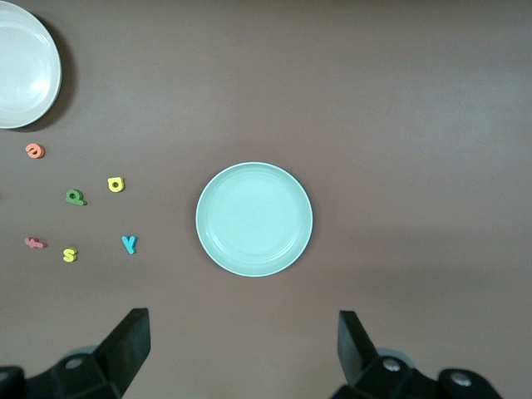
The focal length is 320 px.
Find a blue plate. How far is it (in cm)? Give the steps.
Position in the image: (253, 212)
Endpoints: (196, 219), (312, 219)
Size in the image = 312 - 196 = 116 px
True size ≈ 19.8 cm
Depth = focal length · true size / size in the image = 320 · 19.8 / 116 = 54.6 cm
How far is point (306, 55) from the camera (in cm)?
53.5
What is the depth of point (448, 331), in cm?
59.5
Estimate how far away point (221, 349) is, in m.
0.61
